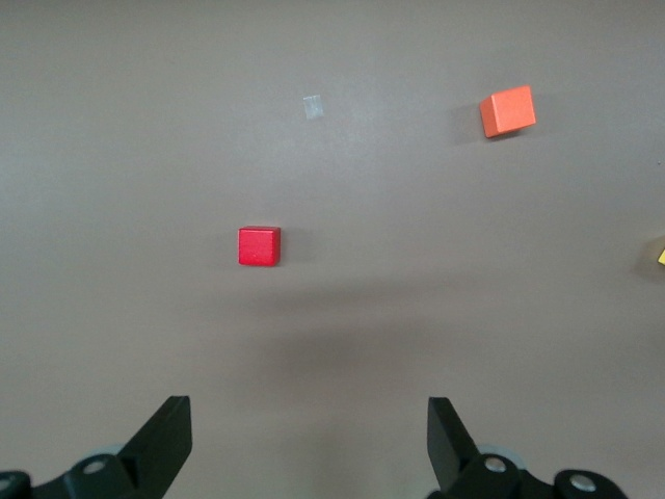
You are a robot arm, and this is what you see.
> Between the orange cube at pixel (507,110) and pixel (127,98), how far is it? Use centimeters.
About 51.3 cm apart.
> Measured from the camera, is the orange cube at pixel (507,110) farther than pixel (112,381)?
Nope
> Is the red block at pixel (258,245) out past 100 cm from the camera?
Nope
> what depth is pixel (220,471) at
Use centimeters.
63.8 cm from the camera.
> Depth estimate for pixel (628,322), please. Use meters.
Roughly 0.587 m.
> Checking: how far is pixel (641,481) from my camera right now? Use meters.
Maybe 0.622 m.
